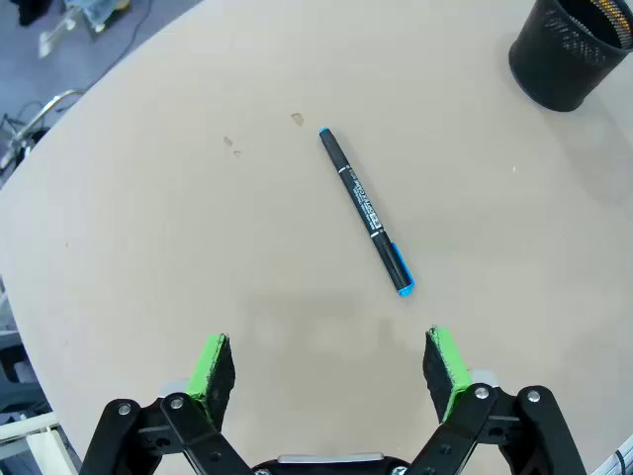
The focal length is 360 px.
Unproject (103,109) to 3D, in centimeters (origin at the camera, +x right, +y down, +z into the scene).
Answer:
(-21.3, -13.3, 29.7)

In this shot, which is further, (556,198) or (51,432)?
(51,432)

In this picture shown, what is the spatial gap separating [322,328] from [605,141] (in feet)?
0.937

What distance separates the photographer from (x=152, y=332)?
26.5 centimetres

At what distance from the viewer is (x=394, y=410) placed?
232 mm

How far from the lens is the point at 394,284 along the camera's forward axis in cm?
23.6

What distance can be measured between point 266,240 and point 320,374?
0.104 metres

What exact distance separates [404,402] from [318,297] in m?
0.097

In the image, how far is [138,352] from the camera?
26.5 centimetres

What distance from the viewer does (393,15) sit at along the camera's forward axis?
0.265 m

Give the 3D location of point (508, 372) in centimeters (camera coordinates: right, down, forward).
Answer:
(14.0, 9.4, 22.2)

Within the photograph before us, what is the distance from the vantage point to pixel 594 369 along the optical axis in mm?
210

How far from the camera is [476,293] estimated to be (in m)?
0.233

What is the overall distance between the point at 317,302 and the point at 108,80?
0.305m

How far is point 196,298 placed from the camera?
0.262 m

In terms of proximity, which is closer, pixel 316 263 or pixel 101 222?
pixel 316 263

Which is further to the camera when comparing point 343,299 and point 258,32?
point 258,32

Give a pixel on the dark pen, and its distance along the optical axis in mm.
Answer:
(365, 210), 242 mm
